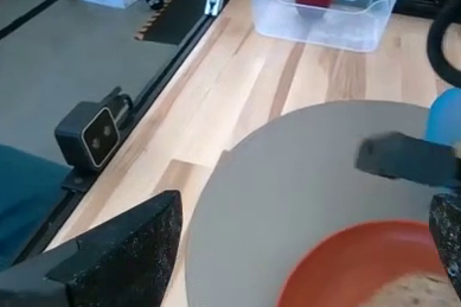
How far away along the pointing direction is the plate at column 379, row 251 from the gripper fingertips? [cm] The plate at column 379, row 251 is 15.3 cm ahead.
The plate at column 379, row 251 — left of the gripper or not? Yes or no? No
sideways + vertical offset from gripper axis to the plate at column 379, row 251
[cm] Move the gripper 7.1 cm right and 12.7 cm down.
